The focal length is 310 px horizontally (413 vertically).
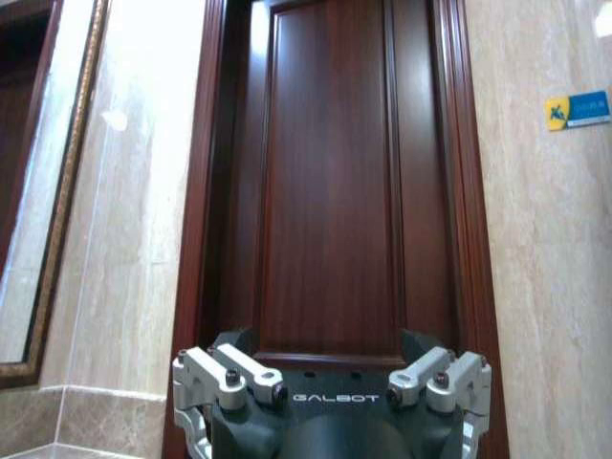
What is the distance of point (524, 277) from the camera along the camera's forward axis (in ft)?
2.317

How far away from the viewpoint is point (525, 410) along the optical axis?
25.79 inches

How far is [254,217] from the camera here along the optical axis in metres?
1.032

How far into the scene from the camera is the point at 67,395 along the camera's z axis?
0.936m

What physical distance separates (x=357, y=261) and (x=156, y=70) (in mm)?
914

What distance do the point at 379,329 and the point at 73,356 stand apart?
0.957m

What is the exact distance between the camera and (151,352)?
0.913 metres

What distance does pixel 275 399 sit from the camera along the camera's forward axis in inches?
5.00

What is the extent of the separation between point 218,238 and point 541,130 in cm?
91.8

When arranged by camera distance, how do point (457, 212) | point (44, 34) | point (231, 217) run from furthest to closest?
point (44, 34)
point (231, 217)
point (457, 212)

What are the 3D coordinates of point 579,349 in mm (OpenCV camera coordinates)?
(559, 184, 652)

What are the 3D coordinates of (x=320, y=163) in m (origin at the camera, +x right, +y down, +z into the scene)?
(0.027, -0.167, 1.009)

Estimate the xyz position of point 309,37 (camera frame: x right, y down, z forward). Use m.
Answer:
(-0.012, -0.526, 1.117)

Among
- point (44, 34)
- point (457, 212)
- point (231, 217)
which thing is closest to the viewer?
point (457, 212)

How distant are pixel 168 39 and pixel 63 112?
0.483m

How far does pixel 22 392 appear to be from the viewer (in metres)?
0.840

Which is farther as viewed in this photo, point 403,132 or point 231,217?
point 231,217

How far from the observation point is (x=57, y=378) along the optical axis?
3.080 ft

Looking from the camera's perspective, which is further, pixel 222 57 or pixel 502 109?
pixel 222 57

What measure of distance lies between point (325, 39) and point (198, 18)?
48.3 centimetres

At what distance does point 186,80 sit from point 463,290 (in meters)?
1.021

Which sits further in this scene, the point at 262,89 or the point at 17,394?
the point at 262,89

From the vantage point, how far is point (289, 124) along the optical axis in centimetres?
106.9
